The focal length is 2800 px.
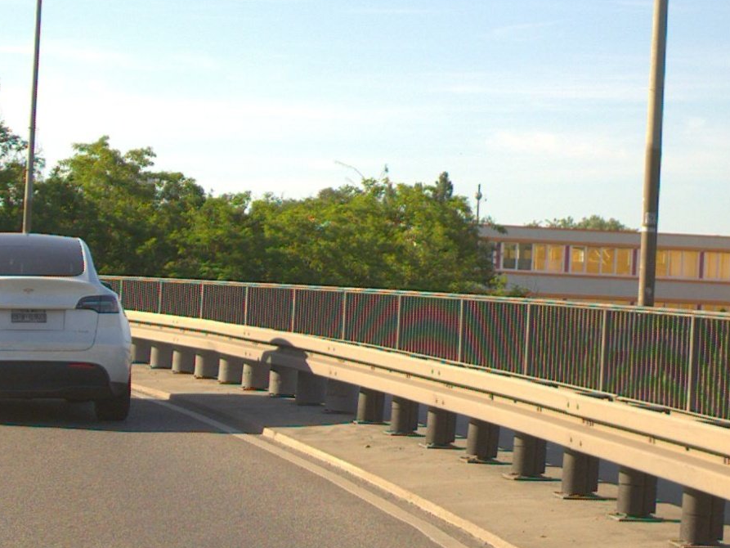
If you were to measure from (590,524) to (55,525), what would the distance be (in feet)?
9.45

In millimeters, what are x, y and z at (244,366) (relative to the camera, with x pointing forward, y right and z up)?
(30465, -1305, -997)

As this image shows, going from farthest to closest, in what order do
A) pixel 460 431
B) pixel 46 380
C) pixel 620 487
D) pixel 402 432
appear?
1. pixel 46 380
2. pixel 402 432
3. pixel 460 431
4. pixel 620 487

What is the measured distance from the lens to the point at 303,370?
87.3 ft

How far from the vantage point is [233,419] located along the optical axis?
79.7ft

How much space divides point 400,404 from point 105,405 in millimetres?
2439

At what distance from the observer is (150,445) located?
21217 mm

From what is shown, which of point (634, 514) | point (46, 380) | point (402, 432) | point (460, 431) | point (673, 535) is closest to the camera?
point (673, 535)

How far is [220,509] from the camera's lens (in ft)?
53.7

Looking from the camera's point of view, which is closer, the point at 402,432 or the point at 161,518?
the point at 161,518

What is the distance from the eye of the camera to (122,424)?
23497 millimetres

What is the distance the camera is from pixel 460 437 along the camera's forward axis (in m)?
20.1

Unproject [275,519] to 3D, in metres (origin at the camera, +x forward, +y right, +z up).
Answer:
(15.81, -0.50, -1.38)

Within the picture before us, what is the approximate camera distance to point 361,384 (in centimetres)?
2410

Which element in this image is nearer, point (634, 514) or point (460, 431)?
point (634, 514)

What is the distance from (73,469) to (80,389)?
437 centimetres

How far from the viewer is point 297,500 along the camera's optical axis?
16887 millimetres

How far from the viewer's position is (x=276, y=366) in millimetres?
27989

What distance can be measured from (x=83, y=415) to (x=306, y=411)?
1943mm

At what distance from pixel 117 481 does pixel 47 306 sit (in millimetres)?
5229

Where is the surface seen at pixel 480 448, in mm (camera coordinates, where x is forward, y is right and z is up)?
(20123, 828, -1241)

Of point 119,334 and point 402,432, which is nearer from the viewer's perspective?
point 402,432

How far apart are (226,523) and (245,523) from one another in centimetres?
11
